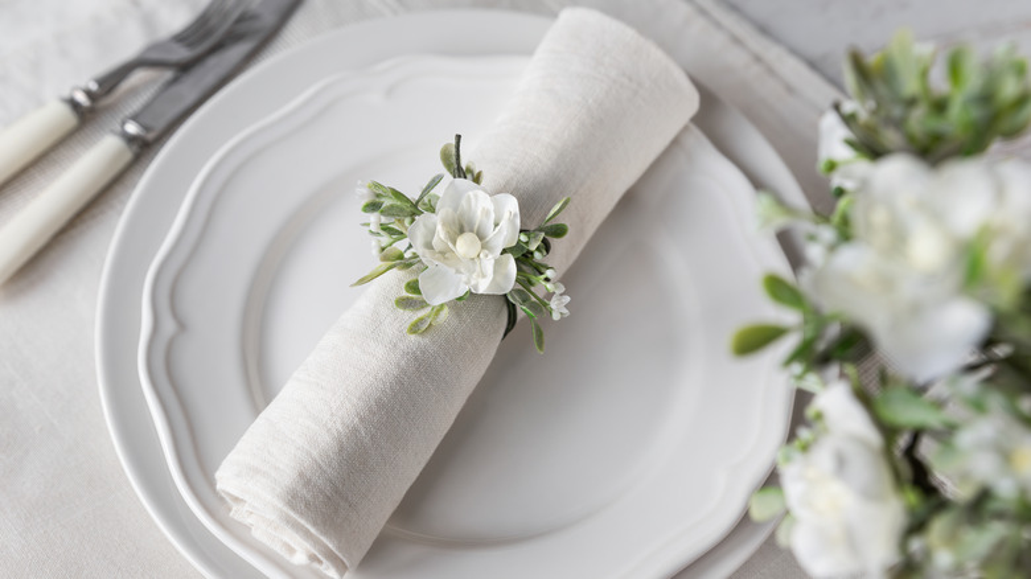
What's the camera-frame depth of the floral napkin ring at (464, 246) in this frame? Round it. 29 cm
